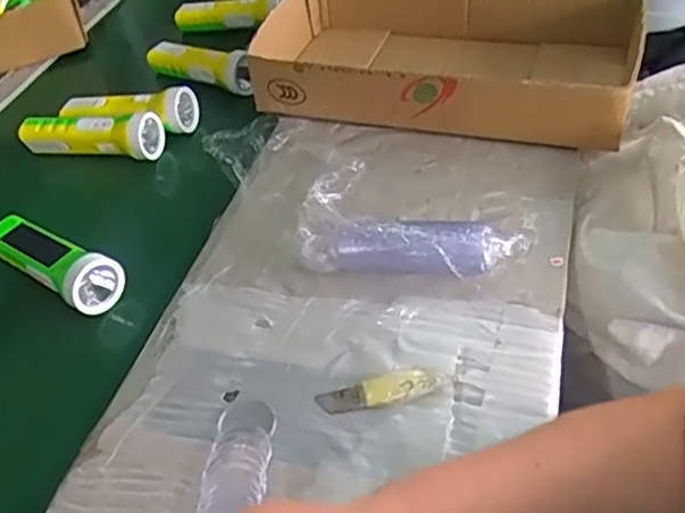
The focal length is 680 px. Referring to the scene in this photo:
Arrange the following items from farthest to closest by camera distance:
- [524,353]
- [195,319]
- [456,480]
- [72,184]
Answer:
[72,184] → [195,319] → [524,353] → [456,480]

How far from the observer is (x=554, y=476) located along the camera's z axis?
0.35 meters

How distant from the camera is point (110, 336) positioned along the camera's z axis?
0.62 meters

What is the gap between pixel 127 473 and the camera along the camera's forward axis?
0.49 metres

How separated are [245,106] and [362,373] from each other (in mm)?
372

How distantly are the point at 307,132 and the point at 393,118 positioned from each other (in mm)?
89

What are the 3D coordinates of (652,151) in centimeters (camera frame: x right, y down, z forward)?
(29.6, -10.0, 64.2)

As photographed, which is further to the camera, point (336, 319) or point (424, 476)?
point (336, 319)

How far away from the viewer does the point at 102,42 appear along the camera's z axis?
35.12 inches

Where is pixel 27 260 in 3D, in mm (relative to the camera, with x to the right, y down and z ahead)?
(-279, 3, 601)

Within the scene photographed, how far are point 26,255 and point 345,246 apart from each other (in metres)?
0.28

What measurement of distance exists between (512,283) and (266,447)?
0.788ft

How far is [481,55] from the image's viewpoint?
2.504 feet

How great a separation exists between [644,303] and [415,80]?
0.28 m

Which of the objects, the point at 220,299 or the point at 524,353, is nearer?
the point at 524,353

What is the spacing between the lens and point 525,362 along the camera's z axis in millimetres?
516

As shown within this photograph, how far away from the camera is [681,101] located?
0.68 metres

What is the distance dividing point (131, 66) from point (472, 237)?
586mm

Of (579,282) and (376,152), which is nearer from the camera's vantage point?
(579,282)

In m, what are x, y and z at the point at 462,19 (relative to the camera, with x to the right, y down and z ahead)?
(0.125, -0.246, 0.700)

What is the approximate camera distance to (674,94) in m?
0.67

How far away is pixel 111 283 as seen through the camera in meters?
0.59

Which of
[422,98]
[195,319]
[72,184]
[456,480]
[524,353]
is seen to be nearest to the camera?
[456,480]
